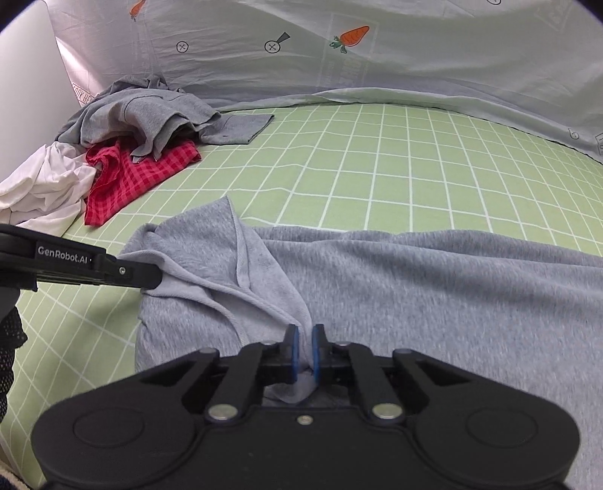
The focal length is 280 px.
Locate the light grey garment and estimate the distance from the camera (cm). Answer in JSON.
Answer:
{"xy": [433, 286], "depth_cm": 17.3}

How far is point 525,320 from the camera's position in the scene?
0.146 m

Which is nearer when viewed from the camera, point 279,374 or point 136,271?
point 279,374

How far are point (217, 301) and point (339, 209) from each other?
0.137 m

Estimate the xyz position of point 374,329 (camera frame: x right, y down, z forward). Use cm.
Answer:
(4.1, 4.1, 16.5)

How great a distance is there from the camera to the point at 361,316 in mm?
171

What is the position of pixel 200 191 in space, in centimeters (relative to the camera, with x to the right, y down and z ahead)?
(-12.1, -8.0, 29.7)

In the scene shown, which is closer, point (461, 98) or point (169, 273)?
point (169, 273)

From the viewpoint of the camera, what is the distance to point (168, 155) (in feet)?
1.113

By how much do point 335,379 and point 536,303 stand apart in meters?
0.158

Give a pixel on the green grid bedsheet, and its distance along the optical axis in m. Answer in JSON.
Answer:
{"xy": [395, 166], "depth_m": 0.285}

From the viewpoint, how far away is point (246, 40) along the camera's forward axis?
1.221 ft

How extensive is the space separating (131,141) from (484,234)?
1.702 feet

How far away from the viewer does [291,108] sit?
1.457ft

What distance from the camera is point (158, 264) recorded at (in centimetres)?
17.2

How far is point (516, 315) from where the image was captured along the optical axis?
0.150m

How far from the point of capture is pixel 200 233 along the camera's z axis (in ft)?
0.703

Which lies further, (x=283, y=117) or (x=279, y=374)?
(x=283, y=117)

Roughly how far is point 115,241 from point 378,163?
30.9 centimetres
